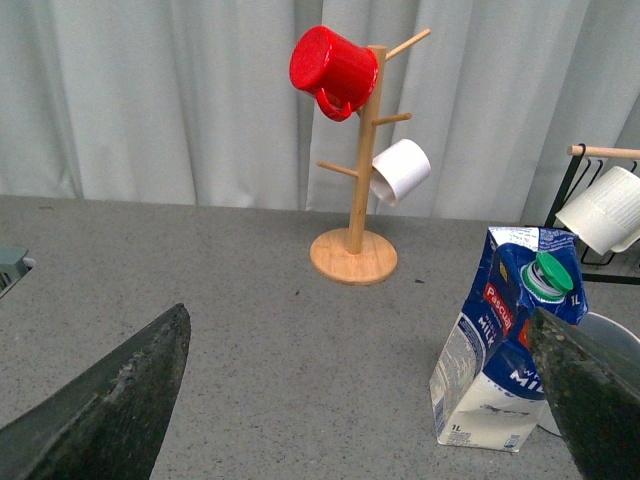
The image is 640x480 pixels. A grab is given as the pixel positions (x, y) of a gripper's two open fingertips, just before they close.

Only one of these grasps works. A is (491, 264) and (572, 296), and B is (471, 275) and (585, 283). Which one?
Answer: B

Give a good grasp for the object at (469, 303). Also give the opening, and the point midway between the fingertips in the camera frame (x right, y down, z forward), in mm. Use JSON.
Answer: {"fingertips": [[469, 264], [597, 309]], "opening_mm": 85, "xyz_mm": [149, 28, 281]}

